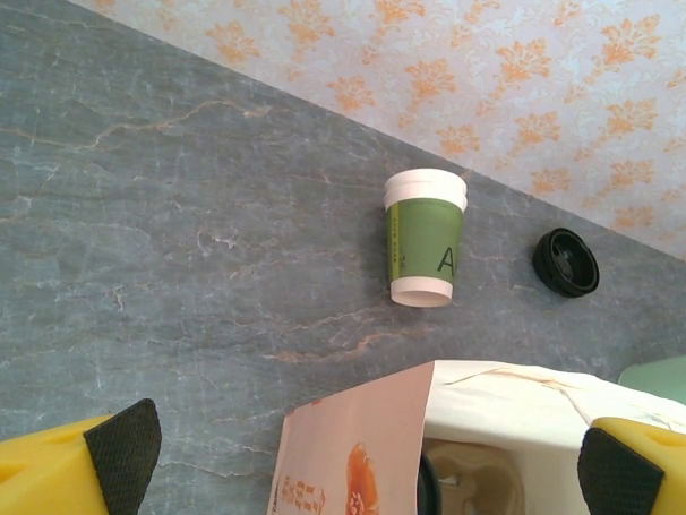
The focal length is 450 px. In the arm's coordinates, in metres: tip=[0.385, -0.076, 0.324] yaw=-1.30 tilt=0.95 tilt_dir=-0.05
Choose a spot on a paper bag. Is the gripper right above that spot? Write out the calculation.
Paper bag: pixel (345, 474)
Spot straight below the gripper: (213, 467)
Gap right in the image: about 0.041 m
Gap up in the image: about -0.006 m
Image right, in the arm's axes = (cos(yaw), sin(yaw)) = (cos(-1.30), sin(-1.30)) = (0.267, -0.964)
Image up, in the arm's axes = (-sin(yaw), cos(yaw)) = (0.964, 0.267)
Move = gap right * image right + gap up * image up = 0.041 * (0.267, -0.964) + (-0.006) * (0.964, 0.267) = (0.005, -0.041) m
New position = tip + move = (0.385, -0.076) + (0.005, -0.041) = (0.390, -0.117) m
Distance to move = sqrt(0.005^2 + (-0.041)^2) = 0.041 m
Lined up (within 0.02 m)? 0.041 >= 0.02, so no
